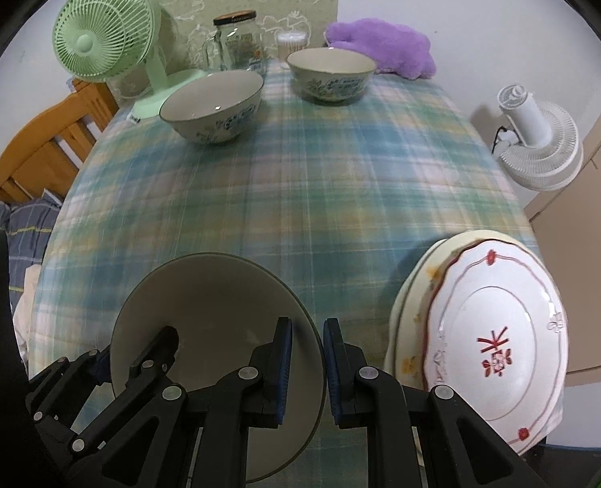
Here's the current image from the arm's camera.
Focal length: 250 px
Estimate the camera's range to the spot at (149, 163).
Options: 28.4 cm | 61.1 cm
28.4 cm

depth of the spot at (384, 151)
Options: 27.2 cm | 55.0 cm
27.2 cm

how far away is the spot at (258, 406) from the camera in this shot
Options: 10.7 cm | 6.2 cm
6.2 cm

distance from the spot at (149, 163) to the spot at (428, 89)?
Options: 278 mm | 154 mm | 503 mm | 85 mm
503 mm

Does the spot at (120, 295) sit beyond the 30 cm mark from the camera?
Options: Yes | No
No

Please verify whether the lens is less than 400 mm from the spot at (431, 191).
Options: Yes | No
Yes

